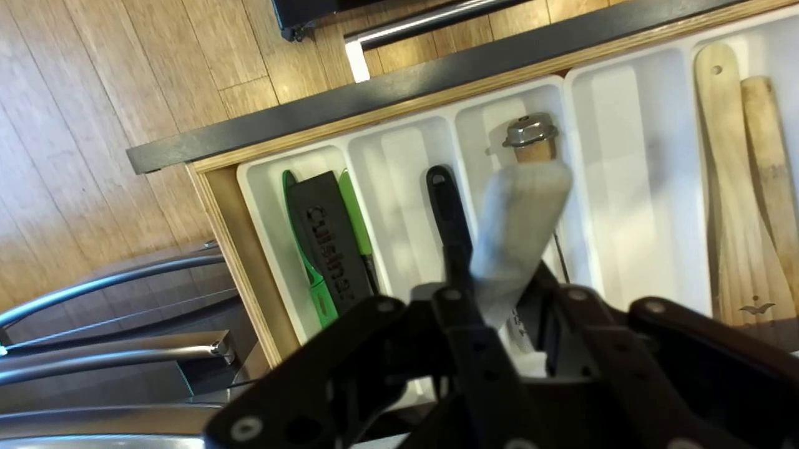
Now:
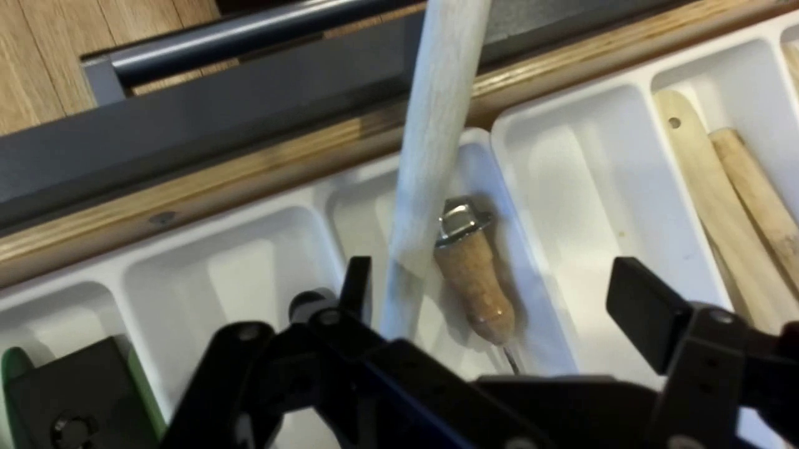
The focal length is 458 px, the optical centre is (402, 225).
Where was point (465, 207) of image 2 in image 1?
[539, 124]
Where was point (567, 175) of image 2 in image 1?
[620, 102]
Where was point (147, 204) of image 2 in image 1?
[372, 117]
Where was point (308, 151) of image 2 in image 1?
[451, 96]
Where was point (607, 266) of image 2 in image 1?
[632, 167]
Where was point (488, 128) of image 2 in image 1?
[563, 75]
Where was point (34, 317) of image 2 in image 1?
[296, 156]
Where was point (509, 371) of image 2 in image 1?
[548, 223]
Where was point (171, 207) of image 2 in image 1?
[382, 119]
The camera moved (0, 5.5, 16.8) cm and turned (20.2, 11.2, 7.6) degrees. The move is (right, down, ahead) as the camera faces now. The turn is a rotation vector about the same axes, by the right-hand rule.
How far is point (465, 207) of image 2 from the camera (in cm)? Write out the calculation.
Same point in image 1: (539, 124)
Lens distortion: small
Without the rotation = (539, 124) rotated by (-20.2, -11.2, -7.6) degrees = (440, 278)
Shift in y = 278 - 207 = 71 px
Pixels from centre = 278 - 225 = 53 px
Depth = (focal length × move down - pixels from centre × move ahead) / shift = (458 × 5.5 - 53 × 16.8) / 71 = (2519 - 890.4) / 71 = 1628.6 / 71 = 22.9 cm
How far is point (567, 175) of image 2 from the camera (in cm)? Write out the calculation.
Same point in image 1: (620, 102)
Lens distortion: small
Without the rotation = (620, 102) rotated by (-20.2, -11.2, -7.6) degrees = (506, 250)
Shift in y = 250 - 175 = 75 px
Pixels from centre = 250 - 225 = 25 px
Depth = (focal length × move down - pixels from centre × move ahead) / shift = (458 × 5.5 - 25 × 16.8) / 75 = (2519 - 420) / 75 = 2099 / 75 = 28.0 cm
